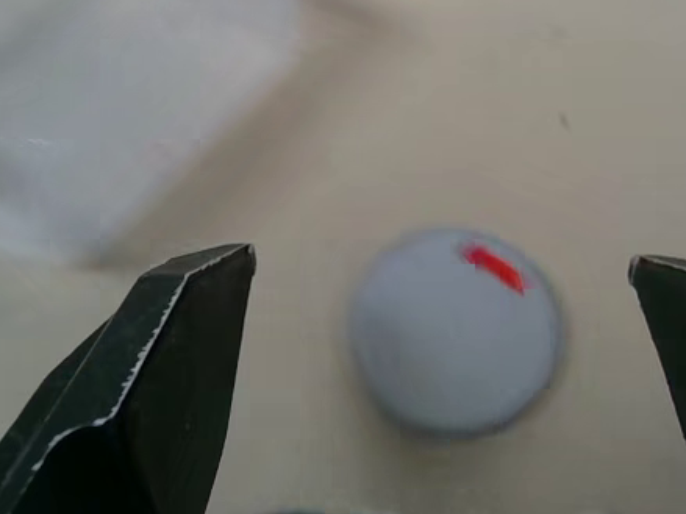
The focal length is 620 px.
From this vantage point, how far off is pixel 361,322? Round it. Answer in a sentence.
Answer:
Its depth is about 13 cm.
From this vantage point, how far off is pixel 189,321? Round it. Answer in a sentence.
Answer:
Its depth is about 7 cm.
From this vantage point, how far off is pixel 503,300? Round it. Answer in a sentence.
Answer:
Its depth is about 13 cm.
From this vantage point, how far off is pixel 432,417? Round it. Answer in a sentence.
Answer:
Its depth is about 12 cm.
